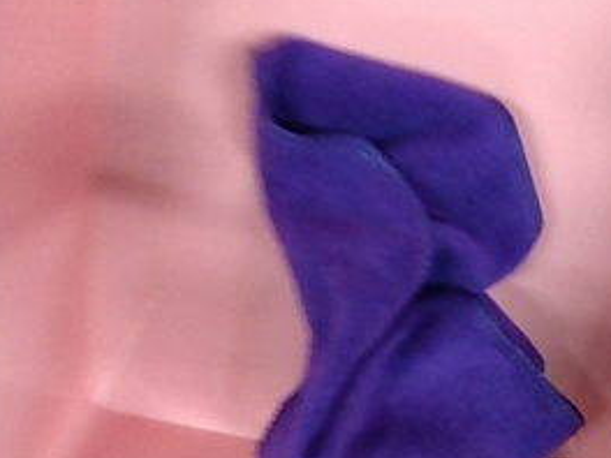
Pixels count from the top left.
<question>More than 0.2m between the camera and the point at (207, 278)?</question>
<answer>Yes</answer>
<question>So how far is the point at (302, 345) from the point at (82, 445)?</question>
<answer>0.098m</answer>
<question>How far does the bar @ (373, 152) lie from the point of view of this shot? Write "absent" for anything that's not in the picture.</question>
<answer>absent</answer>
